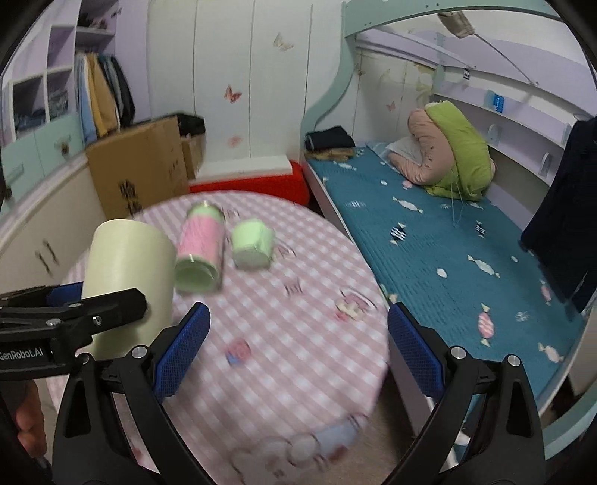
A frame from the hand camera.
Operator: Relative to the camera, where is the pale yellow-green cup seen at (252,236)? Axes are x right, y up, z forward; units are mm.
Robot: (-60, 5, 291)
